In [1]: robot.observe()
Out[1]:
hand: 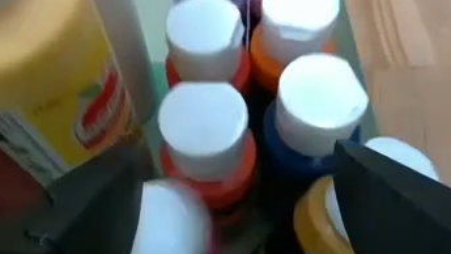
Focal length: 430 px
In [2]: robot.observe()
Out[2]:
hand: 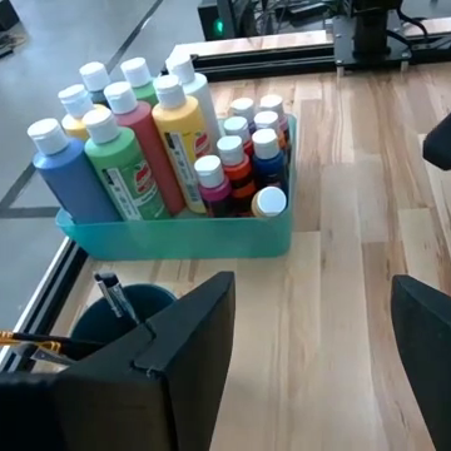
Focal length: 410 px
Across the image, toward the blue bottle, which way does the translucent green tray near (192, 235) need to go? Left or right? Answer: left
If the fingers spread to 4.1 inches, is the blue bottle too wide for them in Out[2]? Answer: nope
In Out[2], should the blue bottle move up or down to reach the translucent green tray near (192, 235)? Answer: down
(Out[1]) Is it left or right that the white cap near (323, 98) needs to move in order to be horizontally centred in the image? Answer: left
